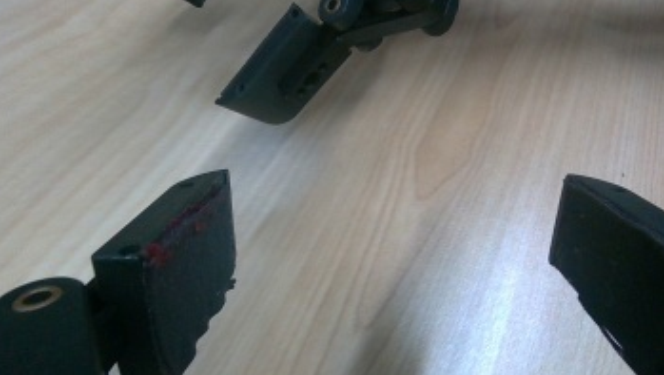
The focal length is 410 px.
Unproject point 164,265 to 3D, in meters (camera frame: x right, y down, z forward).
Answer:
(-0.026, 0.012, 0.067)

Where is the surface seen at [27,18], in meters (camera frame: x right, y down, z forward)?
(-0.149, -0.083, 0.209)

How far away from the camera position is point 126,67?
197 mm

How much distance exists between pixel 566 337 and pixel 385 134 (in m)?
0.107

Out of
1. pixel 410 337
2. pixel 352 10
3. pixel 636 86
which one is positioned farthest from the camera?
pixel 636 86

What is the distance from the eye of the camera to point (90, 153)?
172 mm

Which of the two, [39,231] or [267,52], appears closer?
[267,52]

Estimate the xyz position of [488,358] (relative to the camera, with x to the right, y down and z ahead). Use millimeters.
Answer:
(54, 59, 140)

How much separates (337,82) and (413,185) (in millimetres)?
65

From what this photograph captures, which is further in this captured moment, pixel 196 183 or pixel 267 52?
pixel 267 52

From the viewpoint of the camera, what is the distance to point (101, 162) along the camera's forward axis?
0.559 ft

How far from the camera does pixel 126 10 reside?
0.710ft

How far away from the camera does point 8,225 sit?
0.508ft

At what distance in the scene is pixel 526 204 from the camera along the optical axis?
171 millimetres

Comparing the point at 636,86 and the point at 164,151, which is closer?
the point at 164,151

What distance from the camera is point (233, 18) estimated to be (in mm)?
218

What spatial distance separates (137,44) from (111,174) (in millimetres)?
74

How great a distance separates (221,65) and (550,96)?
0.542ft

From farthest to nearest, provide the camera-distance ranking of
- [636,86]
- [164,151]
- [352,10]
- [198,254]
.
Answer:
[636,86], [164,151], [352,10], [198,254]

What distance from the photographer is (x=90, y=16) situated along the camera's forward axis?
21.3 centimetres

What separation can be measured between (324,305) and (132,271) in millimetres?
92

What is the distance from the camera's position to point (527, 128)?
0.630ft

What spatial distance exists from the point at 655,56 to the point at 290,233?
23.1cm
